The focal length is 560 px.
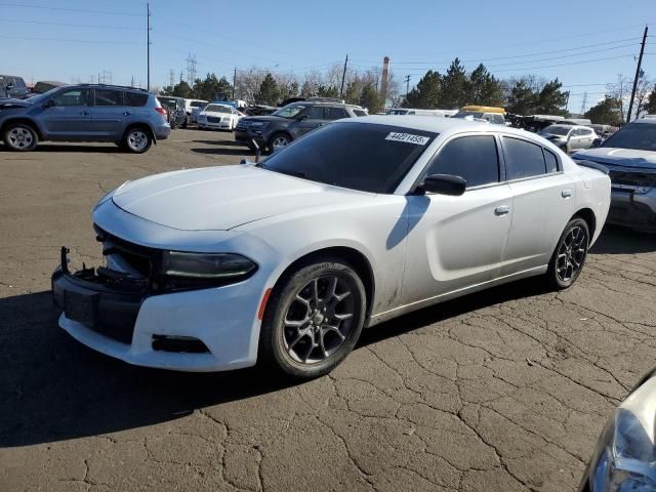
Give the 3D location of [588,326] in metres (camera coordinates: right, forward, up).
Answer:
(2.15, 4.60, -0.66)

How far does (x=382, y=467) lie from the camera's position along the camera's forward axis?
263 centimetres

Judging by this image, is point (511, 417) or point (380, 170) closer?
point (511, 417)

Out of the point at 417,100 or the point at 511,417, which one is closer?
the point at 511,417

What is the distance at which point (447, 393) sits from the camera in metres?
3.36

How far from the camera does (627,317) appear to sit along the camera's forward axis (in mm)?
4871

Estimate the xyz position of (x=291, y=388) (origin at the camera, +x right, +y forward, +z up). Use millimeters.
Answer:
(-214, 3275, -841)

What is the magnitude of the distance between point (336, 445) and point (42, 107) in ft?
41.3

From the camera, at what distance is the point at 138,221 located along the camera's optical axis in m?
3.15

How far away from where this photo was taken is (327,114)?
16469 millimetres

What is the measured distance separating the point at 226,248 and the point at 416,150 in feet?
5.76

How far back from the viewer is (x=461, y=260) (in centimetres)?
407

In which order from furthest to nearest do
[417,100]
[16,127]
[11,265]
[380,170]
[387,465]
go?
[417,100] > [16,127] > [11,265] > [380,170] > [387,465]

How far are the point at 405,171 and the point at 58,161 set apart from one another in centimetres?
992

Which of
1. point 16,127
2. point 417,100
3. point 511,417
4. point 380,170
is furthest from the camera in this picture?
point 417,100

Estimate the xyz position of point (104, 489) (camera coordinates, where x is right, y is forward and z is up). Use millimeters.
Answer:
(-955, 2375, -1038)

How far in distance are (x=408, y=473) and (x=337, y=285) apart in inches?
45.8

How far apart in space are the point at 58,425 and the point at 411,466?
69.1 inches

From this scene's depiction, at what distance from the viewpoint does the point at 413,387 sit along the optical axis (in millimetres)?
3385

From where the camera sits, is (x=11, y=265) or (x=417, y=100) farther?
(x=417, y=100)

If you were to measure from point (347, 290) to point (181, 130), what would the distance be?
27.3 meters

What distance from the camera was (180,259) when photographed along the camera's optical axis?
9.48ft

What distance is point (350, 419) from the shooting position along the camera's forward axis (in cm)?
300
